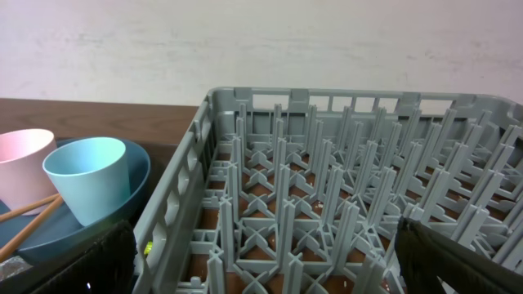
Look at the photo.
Could you work out how far sideways the hand needs to shift to line up with the wooden chopstick at pixel [37, 221]?
Options: right by 21.8 cm | left by 21.8 cm
Answer: left by 21.8 cm
Is the pink cup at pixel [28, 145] left or right of the gripper, and by how much?
Options: right by 27.4 cm | left by 27.4 cm
Answer: left by 27.4 cm
